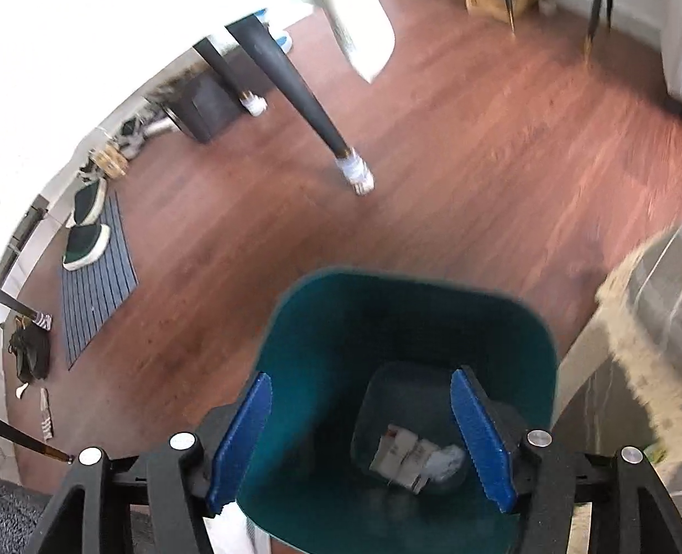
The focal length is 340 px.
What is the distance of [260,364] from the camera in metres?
0.26

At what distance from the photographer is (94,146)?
3.716 ft

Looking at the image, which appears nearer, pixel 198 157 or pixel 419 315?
pixel 419 315

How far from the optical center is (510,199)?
1.879 feet

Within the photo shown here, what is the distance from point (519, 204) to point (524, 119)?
265 millimetres

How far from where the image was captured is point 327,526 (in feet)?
0.82

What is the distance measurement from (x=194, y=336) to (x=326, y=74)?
2.838 ft

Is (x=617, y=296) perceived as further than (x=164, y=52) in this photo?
No

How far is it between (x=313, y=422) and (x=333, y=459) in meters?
0.10

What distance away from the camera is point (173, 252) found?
0.79m

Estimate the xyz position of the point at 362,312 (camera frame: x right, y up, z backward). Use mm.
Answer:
(21, -36, -339)

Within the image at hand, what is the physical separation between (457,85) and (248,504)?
954 mm

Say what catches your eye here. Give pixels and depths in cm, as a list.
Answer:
- dark tapered leg [301, 99]: 48.6 cm

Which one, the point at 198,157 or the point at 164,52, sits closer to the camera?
the point at 164,52

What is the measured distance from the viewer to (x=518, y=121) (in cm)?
65.1

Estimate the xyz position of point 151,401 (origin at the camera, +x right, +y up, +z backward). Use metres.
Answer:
(-0.416, -0.267, -0.621)

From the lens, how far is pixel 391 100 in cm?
80.0

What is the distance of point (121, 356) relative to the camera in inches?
27.70
